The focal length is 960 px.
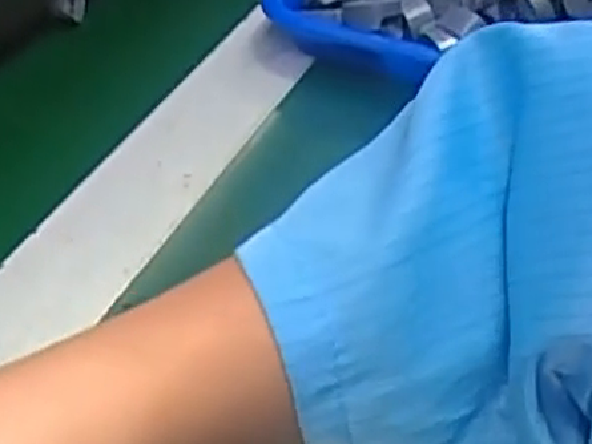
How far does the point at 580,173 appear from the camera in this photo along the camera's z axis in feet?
0.83

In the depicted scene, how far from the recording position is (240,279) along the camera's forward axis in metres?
0.27

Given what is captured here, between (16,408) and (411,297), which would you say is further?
(411,297)

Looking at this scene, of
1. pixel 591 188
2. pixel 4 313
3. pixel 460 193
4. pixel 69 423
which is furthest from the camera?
pixel 4 313

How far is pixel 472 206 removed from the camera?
279mm

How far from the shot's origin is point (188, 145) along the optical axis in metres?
0.43

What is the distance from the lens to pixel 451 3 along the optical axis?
0.49 meters

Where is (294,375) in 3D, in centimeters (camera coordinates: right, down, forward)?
(0.0, 4.1, 25.6)

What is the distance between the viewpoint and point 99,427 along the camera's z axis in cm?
21.9

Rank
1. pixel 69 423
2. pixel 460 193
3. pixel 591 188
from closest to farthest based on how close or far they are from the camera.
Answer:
pixel 69 423 < pixel 591 188 < pixel 460 193

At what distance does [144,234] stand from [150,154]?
45mm

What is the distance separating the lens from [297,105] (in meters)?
0.46

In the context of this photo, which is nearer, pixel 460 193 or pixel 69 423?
pixel 69 423

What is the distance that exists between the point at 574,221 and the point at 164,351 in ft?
0.36

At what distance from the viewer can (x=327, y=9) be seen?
18.96 inches

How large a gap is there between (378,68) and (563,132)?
0.22m

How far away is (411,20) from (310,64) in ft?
0.18

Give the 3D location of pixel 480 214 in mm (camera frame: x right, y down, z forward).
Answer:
(53, -2, 280)

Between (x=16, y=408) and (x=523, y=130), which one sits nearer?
(x=16, y=408)

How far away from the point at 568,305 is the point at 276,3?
27.7 cm

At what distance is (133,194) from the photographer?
40.6 cm

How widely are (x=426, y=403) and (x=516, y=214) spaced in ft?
0.20

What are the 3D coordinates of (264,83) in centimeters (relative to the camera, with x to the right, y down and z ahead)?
(-1.6, -6.8, 47.8)
